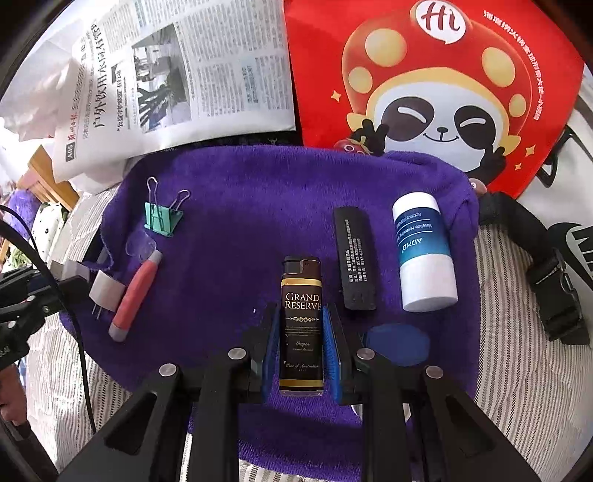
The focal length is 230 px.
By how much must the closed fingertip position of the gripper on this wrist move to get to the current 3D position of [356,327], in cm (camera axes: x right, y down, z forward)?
(3.4, 1.2, 0.6)

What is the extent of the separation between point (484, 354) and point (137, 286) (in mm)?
278

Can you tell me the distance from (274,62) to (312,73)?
0.031 metres

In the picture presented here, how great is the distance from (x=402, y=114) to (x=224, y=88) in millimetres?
143

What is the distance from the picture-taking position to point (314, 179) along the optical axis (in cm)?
18.1

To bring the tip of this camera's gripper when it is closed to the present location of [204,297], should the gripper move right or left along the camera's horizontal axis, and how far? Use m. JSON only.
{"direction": "left", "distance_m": 0.073}

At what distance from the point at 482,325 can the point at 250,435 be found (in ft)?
0.594

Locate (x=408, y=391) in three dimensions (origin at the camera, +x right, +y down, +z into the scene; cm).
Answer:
(3.8, 4.9, 6.3)

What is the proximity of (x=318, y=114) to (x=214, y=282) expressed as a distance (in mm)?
153

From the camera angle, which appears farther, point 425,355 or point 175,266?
point 175,266

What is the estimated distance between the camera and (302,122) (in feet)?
0.555

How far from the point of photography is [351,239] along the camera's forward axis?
154 millimetres

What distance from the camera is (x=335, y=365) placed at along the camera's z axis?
77 mm

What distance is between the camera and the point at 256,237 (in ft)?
0.574

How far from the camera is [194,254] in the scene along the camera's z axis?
0.174 m

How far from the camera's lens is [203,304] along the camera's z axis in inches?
6.06

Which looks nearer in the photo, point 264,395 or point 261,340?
point 264,395

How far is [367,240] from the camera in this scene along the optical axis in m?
0.155

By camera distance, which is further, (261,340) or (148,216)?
(148,216)

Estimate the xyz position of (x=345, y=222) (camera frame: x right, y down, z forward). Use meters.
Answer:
(0.032, -0.021, 0.161)

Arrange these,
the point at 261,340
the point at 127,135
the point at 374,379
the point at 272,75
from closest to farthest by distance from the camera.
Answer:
the point at 374,379 → the point at 261,340 → the point at 272,75 → the point at 127,135

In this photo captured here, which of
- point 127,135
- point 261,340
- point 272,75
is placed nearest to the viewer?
point 261,340

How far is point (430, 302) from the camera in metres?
0.113

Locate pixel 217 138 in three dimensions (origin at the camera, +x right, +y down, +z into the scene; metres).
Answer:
(-0.078, -0.105, 0.183)

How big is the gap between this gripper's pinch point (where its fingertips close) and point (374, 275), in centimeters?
5.3

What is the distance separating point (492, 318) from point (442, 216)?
0.305 ft

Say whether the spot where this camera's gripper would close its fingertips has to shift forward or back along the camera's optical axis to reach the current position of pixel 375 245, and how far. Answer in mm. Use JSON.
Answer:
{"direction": "forward", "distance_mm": 31}
